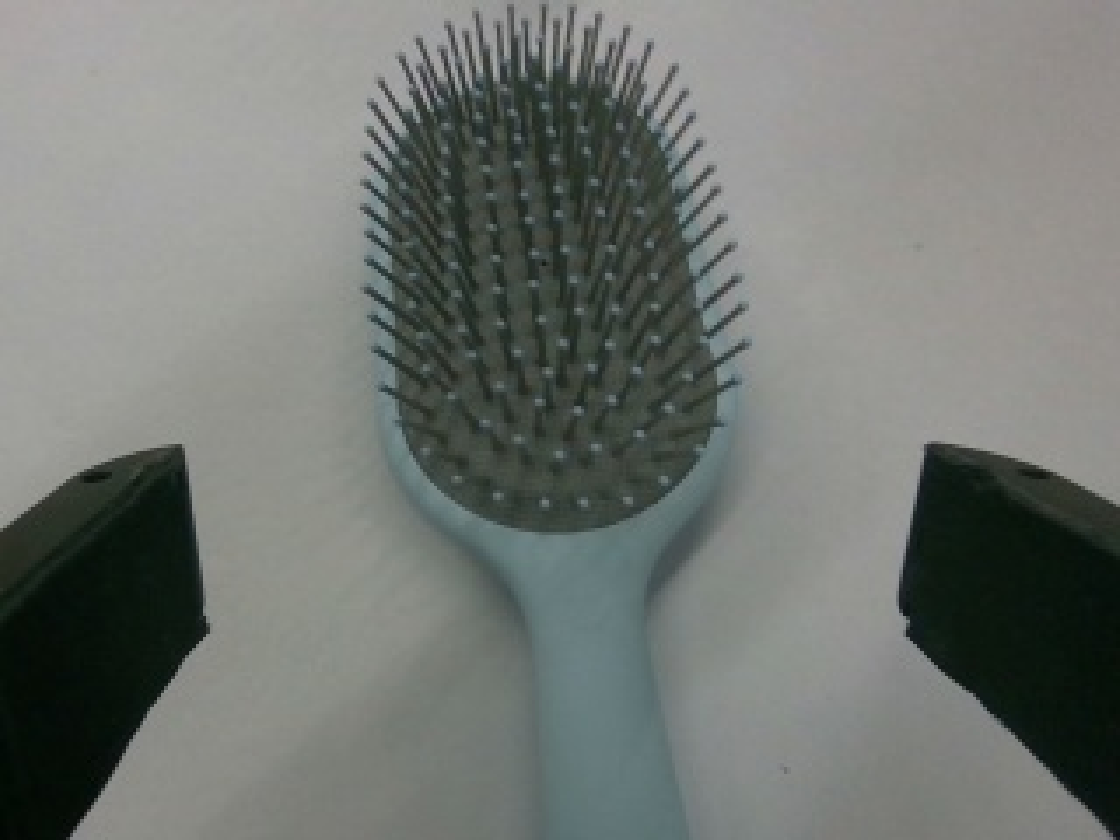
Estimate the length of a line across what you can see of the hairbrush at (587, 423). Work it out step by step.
Physical size ≈ 6.5 cm
Endpoints: (386, 447), (734, 407)
Size in the image = √((734 - 386)² + (447 - 407)²) = 350 px
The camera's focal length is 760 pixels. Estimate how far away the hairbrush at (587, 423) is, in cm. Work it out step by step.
Depth = focal length × physical size / size in the image = 760 × 6.5 / 350 = 14.1 cm
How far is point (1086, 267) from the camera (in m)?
0.17
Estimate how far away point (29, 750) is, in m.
0.06
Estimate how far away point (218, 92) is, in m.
0.21
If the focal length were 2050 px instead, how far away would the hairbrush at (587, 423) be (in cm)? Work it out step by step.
Depth = focal length × physical size / size in the image = 2050 × 6.5 / 350 = 38.1 cm
